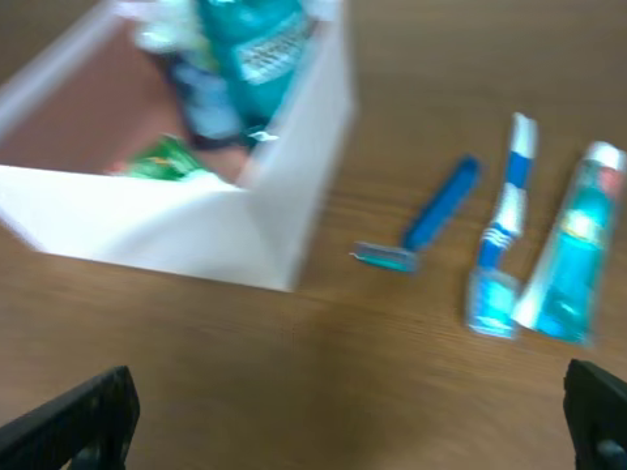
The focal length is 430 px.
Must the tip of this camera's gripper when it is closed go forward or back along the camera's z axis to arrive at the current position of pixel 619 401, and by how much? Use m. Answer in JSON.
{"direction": "back", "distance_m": 0.023}

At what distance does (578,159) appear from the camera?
0.958 ft

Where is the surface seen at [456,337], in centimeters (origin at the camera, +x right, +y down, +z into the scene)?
(7.9, 5.7, 22.9)

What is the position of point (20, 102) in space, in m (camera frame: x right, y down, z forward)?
(-0.194, -0.088, 0.291)

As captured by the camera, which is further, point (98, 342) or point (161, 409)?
point (98, 342)

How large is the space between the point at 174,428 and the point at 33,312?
0.453 ft

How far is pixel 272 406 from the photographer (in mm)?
224

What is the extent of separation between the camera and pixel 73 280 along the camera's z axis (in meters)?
0.30

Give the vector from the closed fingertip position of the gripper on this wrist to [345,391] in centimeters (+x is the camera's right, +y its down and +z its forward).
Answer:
(1.1, 4.8, 12.7)

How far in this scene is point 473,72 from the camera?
37.7 cm

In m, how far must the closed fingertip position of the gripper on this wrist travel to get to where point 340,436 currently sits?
0.13

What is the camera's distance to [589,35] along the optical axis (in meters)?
0.39

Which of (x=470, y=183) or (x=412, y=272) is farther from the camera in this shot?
(x=470, y=183)

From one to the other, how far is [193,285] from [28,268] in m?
0.13

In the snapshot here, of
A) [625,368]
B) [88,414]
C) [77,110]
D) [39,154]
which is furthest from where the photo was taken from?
[77,110]

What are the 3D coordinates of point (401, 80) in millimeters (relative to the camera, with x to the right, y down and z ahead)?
(82, -144, 387)

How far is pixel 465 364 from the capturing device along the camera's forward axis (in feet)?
0.72

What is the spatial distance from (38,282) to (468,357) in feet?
0.94

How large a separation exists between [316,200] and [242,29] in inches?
4.68

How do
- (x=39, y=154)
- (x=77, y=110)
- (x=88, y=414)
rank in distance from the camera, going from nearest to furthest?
(x=88, y=414)
(x=39, y=154)
(x=77, y=110)

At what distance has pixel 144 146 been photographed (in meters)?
0.38

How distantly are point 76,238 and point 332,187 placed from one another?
17.5 cm

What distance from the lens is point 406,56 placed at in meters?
0.41

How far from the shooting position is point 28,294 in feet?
0.98

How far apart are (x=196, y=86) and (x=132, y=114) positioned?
0.367ft

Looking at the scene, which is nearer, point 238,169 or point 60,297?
point 60,297

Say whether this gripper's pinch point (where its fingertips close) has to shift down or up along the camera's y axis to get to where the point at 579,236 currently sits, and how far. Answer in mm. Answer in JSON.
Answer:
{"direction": "up", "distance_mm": 33}
